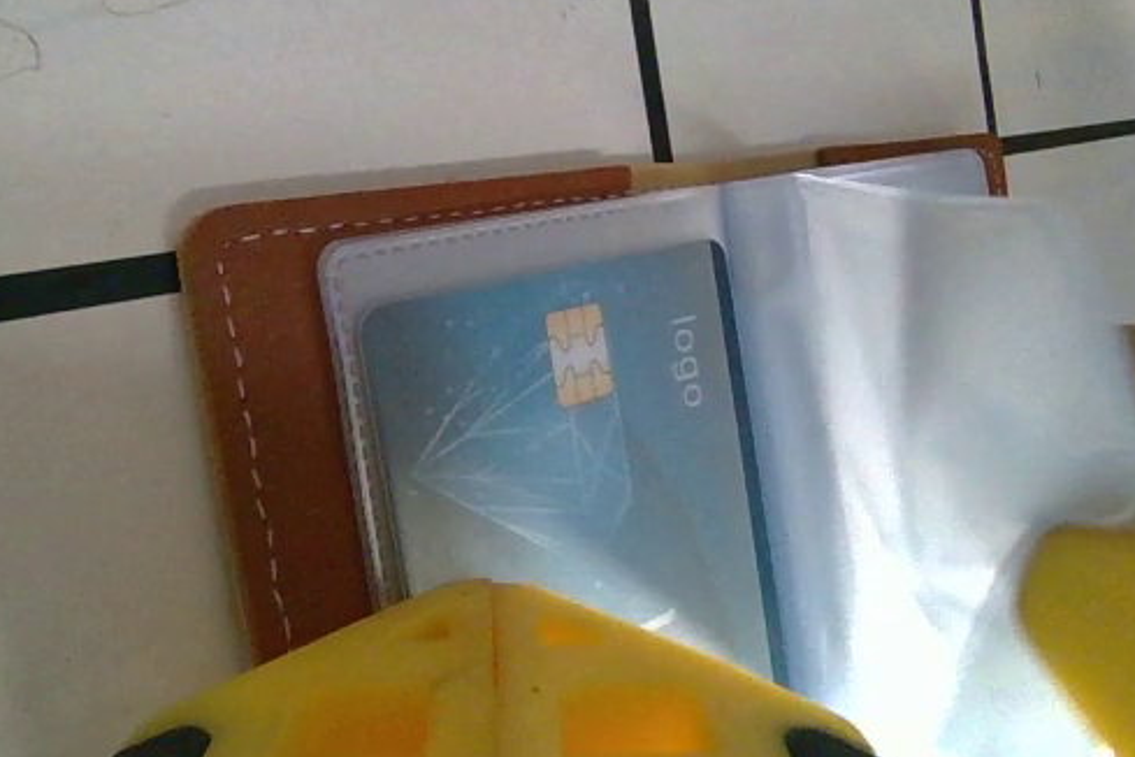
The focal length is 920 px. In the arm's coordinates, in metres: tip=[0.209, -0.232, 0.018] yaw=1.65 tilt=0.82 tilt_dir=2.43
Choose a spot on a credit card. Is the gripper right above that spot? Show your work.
Credit card: pixel (544, 435)
Spot straight below the gripper: (422, 610)
Offset right in the picture ≈ 0.013 m
Offset up in the picture ≈ 0.019 m
Picture right, in the arm's axes = (cos(yaw), sin(yaw)) = (cos(1.65), sin(1.65)) = (-0.079, 0.997)
Picture up, in the arm's axes = (-sin(yaw), cos(yaw)) = (-0.997, -0.079)
Move = offset right × picture right + offset up × picture up = 0.013 × (-0.079, 0.997) + 0.019 × (-0.997, -0.079) = (-0.020, 0.011) m
Goal = tip + move = (0.209, -0.232) + (-0.020, 0.011) = (0.189, -0.221) m
Length of the move = √((-0.020)² + 0.011²) = 0.023 m
Lined up (within 0.02 m)? 0.023 ≥ 0.02, so no
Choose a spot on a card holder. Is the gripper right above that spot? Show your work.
Card holder: pixel (254, 435)
Spot straight below the gripper: (422, 610)
Offset right in the picture ≈ -0.021 m
Offset up in the picture ≈ 0.021 m
Picture right, in the arm's axes = (cos(yaw), sin(yaw)) = (cos(1.65), sin(1.65)) = (-0.079, 0.997)
Picture up, in the arm's axes = (-sin(yaw), cos(yaw)) = (-0.997, -0.079)
Move = offset right × picture right + offset up × picture up = -0.021 × (-0.079, 0.997) + 0.021 × (-0.997, -0.079) = (-0.019, -0.023) m
Goal = tip + move = (0.209, -0.232) + (-0.019, -0.023) = (0.190, -0.255) m
Length of the move = √((-0.019)² + (-0.023)²) = 0.030 m
Lined up (within 0.02 m)? 0.030 ≥ 0.02, so no
